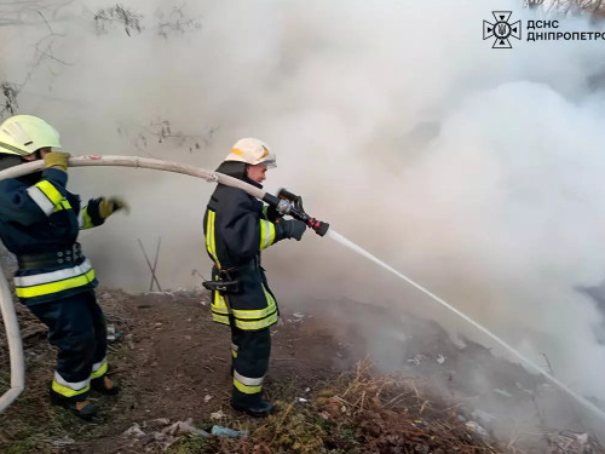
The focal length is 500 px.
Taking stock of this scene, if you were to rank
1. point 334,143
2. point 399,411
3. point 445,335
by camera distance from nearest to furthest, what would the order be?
point 399,411
point 445,335
point 334,143

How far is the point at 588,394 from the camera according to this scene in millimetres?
4561

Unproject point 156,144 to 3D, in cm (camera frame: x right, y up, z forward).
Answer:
(-208, 118, 730)

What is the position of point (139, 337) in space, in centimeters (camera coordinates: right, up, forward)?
(-135, -92, 427)

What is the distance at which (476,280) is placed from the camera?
554cm

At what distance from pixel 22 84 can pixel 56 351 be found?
14.6 feet

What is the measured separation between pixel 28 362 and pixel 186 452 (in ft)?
5.23

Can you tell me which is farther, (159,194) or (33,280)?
(159,194)

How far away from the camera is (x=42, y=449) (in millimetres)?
2730

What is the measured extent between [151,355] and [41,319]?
1245 millimetres

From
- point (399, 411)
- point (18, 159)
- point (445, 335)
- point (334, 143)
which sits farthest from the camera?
point (334, 143)

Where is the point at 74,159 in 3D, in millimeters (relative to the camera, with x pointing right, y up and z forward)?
(-1259, 375, 2836)

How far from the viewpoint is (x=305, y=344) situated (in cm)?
452

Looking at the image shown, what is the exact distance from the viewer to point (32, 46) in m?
6.67

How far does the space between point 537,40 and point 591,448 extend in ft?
20.2

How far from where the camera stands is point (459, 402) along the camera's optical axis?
3.71 metres

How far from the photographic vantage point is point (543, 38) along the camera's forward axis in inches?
294

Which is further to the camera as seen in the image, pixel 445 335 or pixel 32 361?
pixel 445 335

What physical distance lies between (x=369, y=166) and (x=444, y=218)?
1195 mm

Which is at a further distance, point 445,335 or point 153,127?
point 153,127

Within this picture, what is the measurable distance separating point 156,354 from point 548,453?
286cm

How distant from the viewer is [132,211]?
279 inches

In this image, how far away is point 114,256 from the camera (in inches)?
278
